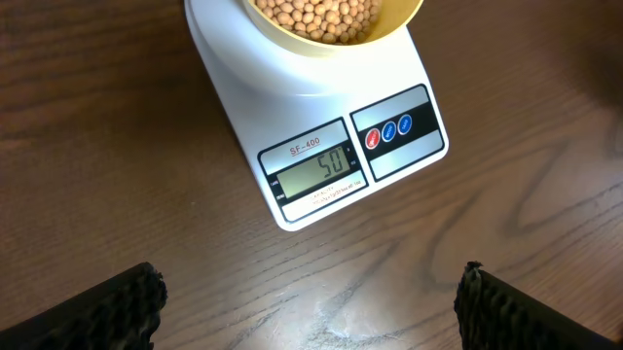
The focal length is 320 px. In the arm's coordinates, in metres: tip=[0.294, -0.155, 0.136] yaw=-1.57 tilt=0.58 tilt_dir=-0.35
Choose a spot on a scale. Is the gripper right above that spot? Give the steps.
Scale: at (336, 117)
Going straight down, the gripper lands at: (269, 237)
Offset right in the image: about 0.043 m
Offset up in the image: about 0.087 m
Image right, in the arm's axes = (cos(yaw), sin(yaw)) = (cos(-1.57), sin(-1.57)) = (0.001, -1.000)
Image up, in the arm's axes = (-sin(yaw), cos(yaw)) = (1.000, 0.001)
Move = offset right * image right + offset up * image up = 0.043 * (0.001, -1.000) + 0.087 * (1.000, 0.001) = (0.087, -0.043) m
Goal = tip + move = (0.294, -0.155) + (0.087, -0.043) = (0.381, -0.198) m
Distance to move = sqrt(0.087^2 + (-0.043)^2) = 0.097 m
Lined up (within 0.02 m)? 0.097 >= 0.02, so no
